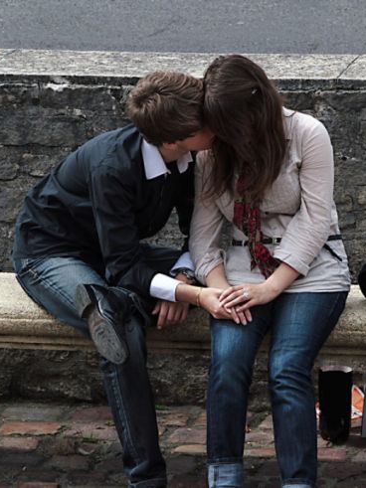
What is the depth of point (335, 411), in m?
9.367
